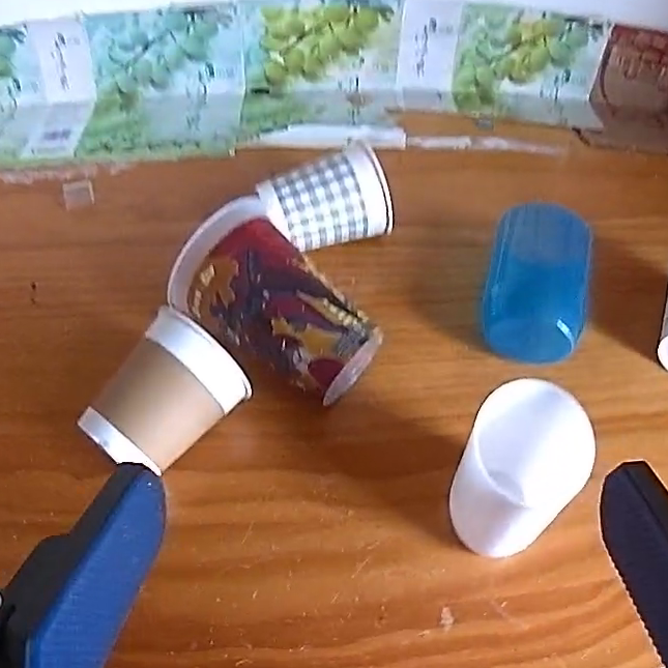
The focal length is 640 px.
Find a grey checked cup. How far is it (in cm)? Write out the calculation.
Location: (335, 201)
Opposite edges: (311, 162), (344, 243)
Apparent span = √((344 - 311)² + (243 - 162)²) = 87 px
Real span ≈ 6.1 cm
Distance = focal length × real span / apparent span = 640 × 6.1 / 87 = 44.9 cm
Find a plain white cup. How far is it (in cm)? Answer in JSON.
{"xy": [521, 484], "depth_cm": 26.9}
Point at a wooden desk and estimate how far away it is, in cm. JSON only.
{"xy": [335, 603], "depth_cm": 30.5}
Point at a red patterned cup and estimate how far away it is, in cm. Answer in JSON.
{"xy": [278, 310], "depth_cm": 35.0}
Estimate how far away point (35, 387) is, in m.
0.369
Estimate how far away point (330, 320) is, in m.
0.351
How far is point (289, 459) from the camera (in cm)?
35.8
